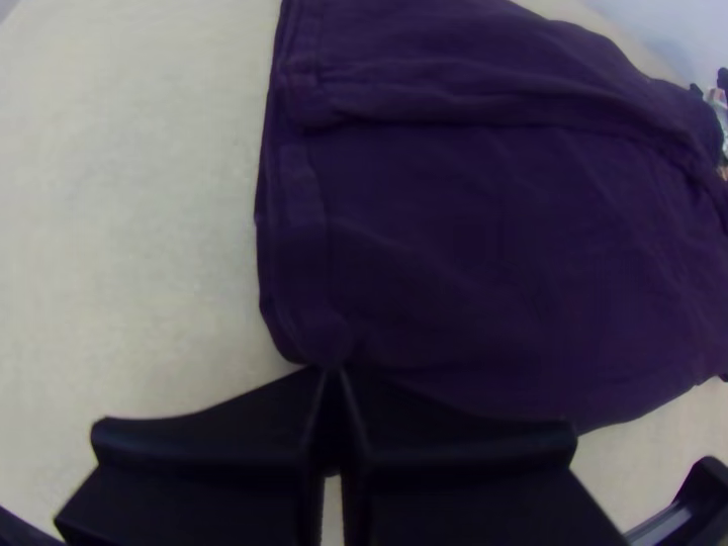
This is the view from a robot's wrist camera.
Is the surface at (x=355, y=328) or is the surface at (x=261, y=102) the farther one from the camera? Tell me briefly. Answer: The more distant is the surface at (x=261, y=102).
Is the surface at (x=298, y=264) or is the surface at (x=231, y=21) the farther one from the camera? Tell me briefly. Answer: The more distant is the surface at (x=231, y=21).
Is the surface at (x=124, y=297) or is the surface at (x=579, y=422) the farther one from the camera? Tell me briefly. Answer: The more distant is the surface at (x=579, y=422).
